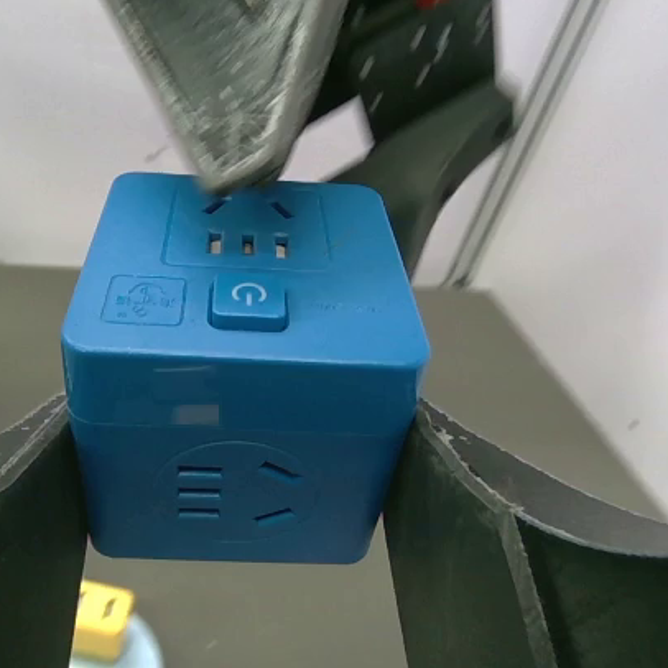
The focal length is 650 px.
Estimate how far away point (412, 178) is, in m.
0.20
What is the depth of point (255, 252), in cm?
11.8
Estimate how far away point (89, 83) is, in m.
0.71
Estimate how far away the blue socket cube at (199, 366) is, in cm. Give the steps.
Real size ≈ 5.5 cm
Opposite edges: (65, 362), (420, 375)
Size in pixels = sqrt((420 - 65)^2 + (375 - 362)^2) = 355 px
Depth = focal length * real size / size in pixels = 650 * 5.5 / 355 = 10.1 cm
